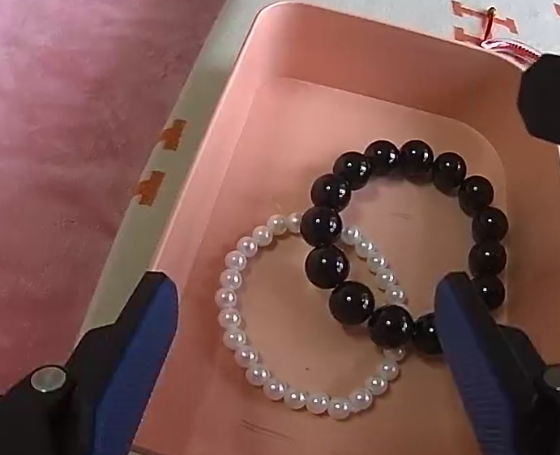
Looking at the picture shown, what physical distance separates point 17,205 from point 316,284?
0.856 feet

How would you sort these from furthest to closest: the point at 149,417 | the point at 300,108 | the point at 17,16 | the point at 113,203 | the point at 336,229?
the point at 17,16, the point at 113,203, the point at 300,108, the point at 336,229, the point at 149,417

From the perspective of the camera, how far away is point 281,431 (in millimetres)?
156

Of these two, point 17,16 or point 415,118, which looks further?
point 17,16

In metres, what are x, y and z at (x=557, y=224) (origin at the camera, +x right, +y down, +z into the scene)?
(0.098, 0.002, 0.157)

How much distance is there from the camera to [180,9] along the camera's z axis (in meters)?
0.441

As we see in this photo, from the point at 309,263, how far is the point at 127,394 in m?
0.095

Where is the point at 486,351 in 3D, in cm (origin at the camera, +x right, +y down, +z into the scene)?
(3.8, 2.5, 8.7)

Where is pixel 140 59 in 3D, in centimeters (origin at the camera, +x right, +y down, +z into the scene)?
(-12.4, -14.3, 40.7)

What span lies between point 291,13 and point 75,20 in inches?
12.62

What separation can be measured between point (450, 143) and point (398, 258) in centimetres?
6.7

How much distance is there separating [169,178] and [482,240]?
0.130 m

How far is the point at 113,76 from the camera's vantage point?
15.56 inches

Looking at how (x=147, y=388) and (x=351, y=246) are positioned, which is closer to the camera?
(x=147, y=388)

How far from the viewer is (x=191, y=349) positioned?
0.165m

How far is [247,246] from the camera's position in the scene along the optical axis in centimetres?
18.2

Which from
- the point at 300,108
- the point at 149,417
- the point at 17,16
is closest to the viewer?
the point at 149,417

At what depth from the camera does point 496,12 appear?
0.280m

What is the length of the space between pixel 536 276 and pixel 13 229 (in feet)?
1.064

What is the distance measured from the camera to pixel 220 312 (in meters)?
0.172

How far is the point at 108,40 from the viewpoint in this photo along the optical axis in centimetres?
41.3

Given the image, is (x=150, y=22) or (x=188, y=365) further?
(x=150, y=22)

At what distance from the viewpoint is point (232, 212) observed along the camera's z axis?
193 millimetres
